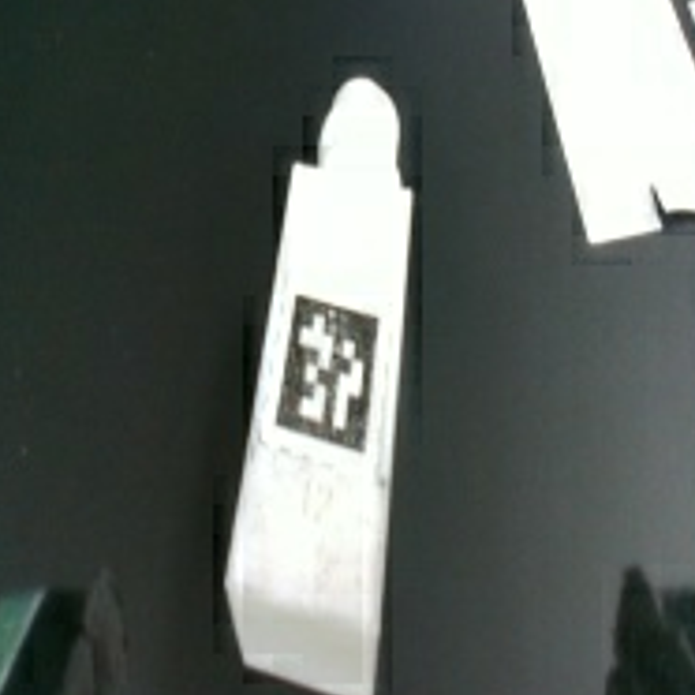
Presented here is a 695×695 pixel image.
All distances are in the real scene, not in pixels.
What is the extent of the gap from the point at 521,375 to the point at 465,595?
4.0 centimetres

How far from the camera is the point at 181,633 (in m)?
0.142

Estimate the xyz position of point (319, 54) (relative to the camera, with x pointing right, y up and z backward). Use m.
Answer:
(-0.010, 0.057, -0.203)

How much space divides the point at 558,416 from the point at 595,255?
3.5 centimetres

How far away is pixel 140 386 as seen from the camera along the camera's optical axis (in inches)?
6.42

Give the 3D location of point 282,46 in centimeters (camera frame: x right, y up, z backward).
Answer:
(-2.3, 5.9, -20.4)

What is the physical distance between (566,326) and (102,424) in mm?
130

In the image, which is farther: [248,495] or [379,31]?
[379,31]

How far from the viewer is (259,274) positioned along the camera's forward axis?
17.5 centimetres

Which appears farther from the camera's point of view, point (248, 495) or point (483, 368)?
point (483, 368)

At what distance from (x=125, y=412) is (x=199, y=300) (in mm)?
27

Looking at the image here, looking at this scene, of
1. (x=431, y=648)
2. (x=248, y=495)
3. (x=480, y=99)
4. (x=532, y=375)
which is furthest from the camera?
(x=480, y=99)

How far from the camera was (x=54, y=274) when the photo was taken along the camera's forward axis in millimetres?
175

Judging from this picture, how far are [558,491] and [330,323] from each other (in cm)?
6.6

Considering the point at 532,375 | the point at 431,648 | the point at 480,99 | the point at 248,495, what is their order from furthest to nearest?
the point at 480,99, the point at 532,375, the point at 431,648, the point at 248,495

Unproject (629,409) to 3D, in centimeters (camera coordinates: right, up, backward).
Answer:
(7.6, -0.9, -16.1)

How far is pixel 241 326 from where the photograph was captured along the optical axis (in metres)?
0.169

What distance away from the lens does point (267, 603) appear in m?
0.119

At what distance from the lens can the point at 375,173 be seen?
0.506 feet

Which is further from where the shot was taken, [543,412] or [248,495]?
[543,412]

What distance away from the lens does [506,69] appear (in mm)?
200

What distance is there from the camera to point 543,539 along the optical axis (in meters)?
0.150

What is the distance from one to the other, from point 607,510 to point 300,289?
3.32 inches
